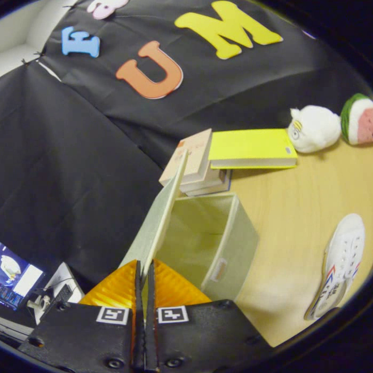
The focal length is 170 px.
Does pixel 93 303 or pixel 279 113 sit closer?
pixel 93 303

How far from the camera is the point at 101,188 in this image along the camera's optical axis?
87.8 centimetres

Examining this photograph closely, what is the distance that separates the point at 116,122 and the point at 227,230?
976 mm

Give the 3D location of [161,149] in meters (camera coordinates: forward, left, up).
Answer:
(0.996, 0.143, 0.251)

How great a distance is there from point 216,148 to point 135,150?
0.62m

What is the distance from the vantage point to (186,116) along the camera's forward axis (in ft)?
2.56

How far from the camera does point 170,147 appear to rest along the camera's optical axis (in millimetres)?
961

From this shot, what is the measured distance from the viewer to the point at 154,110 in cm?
79.9

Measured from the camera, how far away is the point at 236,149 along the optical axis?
19.19 inches

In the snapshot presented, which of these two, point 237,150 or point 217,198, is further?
point 237,150

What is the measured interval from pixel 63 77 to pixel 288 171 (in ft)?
4.46

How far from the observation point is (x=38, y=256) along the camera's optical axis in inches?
25.29

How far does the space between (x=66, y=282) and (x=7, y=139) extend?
3.328 ft

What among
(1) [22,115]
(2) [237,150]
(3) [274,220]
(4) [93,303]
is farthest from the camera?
(1) [22,115]

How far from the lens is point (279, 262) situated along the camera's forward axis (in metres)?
0.28

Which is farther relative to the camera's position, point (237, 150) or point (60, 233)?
point (60, 233)

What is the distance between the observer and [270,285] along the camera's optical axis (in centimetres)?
25.1

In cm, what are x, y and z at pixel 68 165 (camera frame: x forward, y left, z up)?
(77.1, 63.6, 13.7)

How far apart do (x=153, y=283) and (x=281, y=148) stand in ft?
1.68

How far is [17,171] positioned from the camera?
1.941 feet

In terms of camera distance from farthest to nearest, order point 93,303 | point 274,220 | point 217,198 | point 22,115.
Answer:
point 22,115 > point 274,220 > point 217,198 > point 93,303

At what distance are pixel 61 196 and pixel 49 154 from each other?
0.941 ft

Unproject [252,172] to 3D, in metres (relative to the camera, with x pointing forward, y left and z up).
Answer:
(0.530, -0.218, 0.051)
